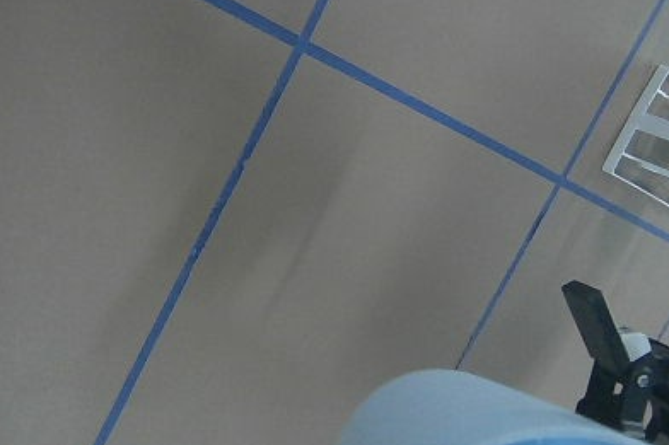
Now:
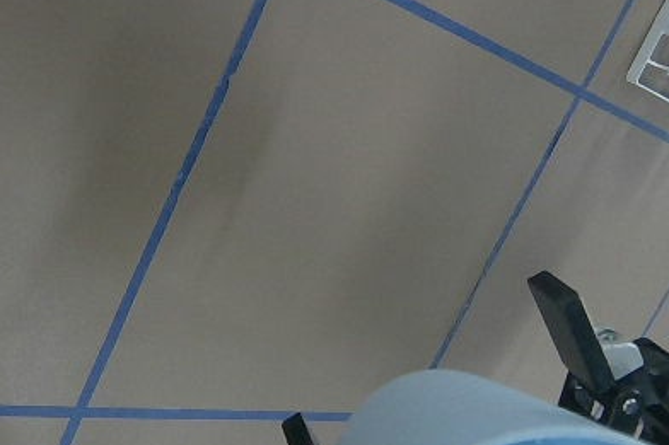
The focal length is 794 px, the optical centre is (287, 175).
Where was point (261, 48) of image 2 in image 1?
[274, 137]
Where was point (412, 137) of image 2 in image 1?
[405, 219]
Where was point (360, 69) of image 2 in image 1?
[362, 156]
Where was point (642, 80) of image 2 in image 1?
[617, 171]
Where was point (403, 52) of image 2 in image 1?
[401, 141]
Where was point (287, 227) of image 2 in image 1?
[288, 300]
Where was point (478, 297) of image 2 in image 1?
[462, 370]
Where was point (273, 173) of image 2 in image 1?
[278, 250]
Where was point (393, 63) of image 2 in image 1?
[391, 152]
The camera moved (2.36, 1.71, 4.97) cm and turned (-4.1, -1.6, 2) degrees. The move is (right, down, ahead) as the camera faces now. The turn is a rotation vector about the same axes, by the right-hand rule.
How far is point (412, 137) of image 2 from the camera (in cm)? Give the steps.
Same point in image 1: (405, 219)
Lens distortion: small
With the camera's turn undone = (405, 219) rotated by (4.1, 1.6, -2) degrees = (428, 158)
Parallax in y = 158 − 137 = 21 px
Pixels from centre = 158 − 175 = -17 px
Depth = (focal length × move down − pixels from centre × move ahead) ÷ parallax = (794 × 1.71 − (-17) × 4.97) ÷ 21 = (1357.74 − (-84.49)) ÷ 21 = 1442.23 ÷ 21 = 68.7 cm
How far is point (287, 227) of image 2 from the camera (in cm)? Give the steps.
Same point in image 1: (288, 300)
Lens distortion: small
With the camera's turn undone = (288, 300) rotated by (4.1, 1.6, -2) degrees = (313, 242)
Parallax in x = 313 − 287 = 26 px
Pixels from centre = 313 − 287 = 26 px
Depth = (focal length × move right − pixels from centre × move ahead) ÷ parallax = (794 × 2.36 − 26 × 4.97) ÷ 26 = (1873.84 − 129.22) ÷ 26 = 1744.62 ÷ 26 = 67.1 cm
